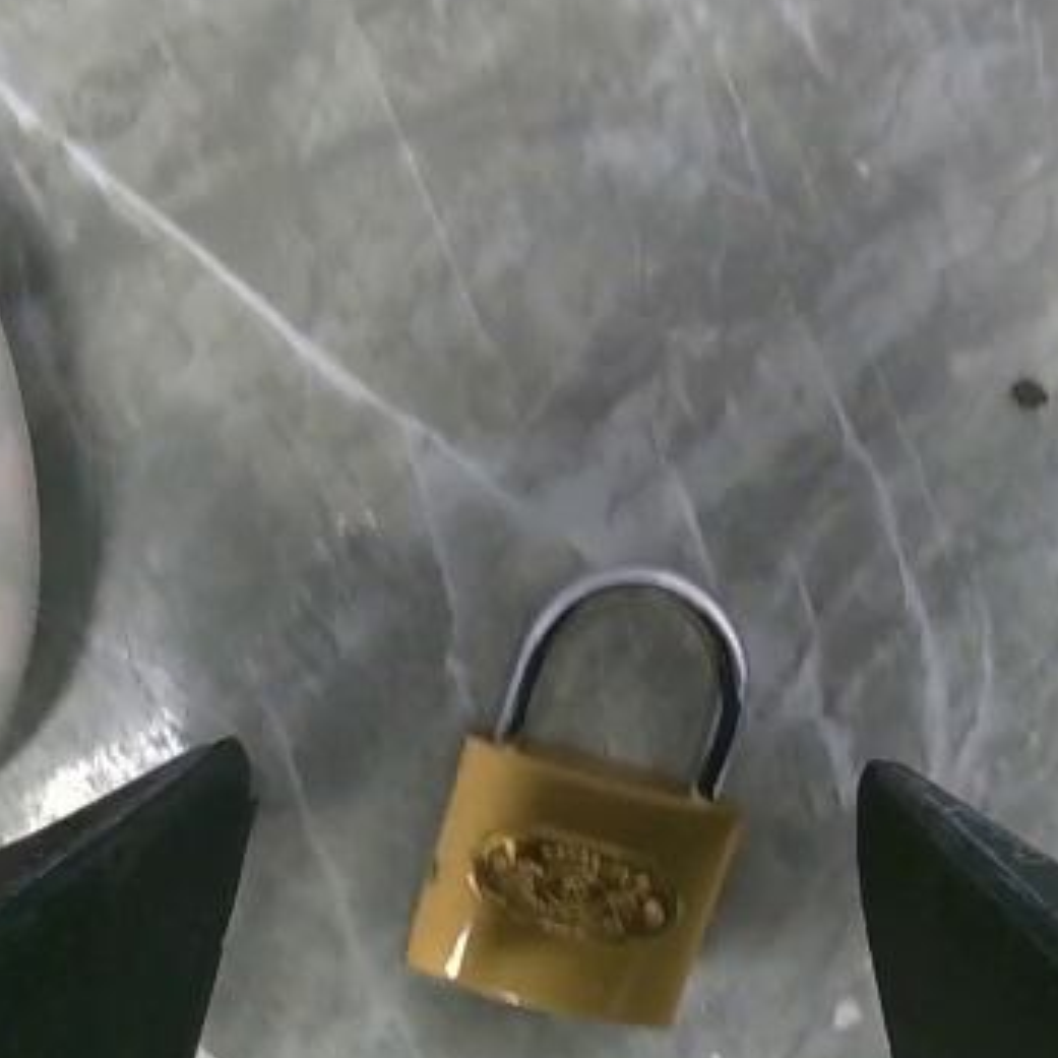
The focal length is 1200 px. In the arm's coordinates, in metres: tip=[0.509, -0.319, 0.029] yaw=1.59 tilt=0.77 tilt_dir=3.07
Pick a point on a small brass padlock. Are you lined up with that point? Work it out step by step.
Small brass padlock: at (580, 864)
Going straight down, the gripper lands at: (552, 783)
Error right in the picture ≈ 0.003 m
Error up in the picture ≈ -0.010 m
Picture right, in the arm's axes = (cos(yaw), sin(yaw)) = (cos(1.59), sin(1.59)) = (-0.019, 1.000)
Picture up, in the arm's axes = (-sin(yaw), cos(yaw)) = (-1.000, -0.019)
Move = error right · picture right + error up · picture up = 0.003 · (-0.019, 1.000) + (-0.010) · (-1.000, -0.019) = (0.010, 0.003) m
Goal = tip + move = (0.509, -0.319) + (0.010, 0.003) = (0.519, -0.316) m
Distance to move = √(0.010² + 0.003²) = 0.010 m
Lined up (within 0.02 m)? 0.010 < 0.02, so yes
